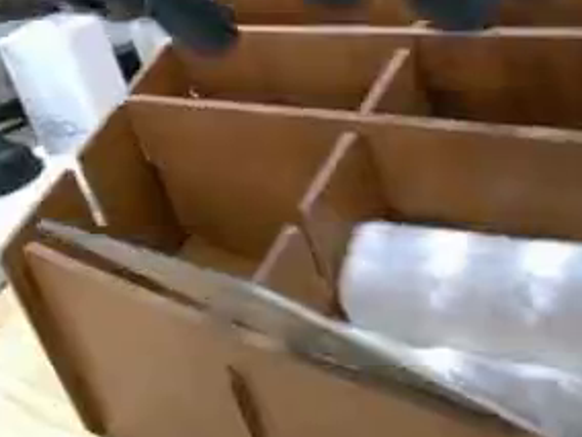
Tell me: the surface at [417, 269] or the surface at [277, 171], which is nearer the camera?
The surface at [417, 269] is closer.

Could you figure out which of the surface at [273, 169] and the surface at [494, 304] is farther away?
The surface at [273, 169] is more distant.

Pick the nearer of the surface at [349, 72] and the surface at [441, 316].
The surface at [441, 316], it seems.

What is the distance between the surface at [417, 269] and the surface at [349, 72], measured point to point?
Straight line: 6.7cm.

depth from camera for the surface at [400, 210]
20.4cm, roughly.

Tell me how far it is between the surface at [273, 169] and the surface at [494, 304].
Best guess: 8.3cm.

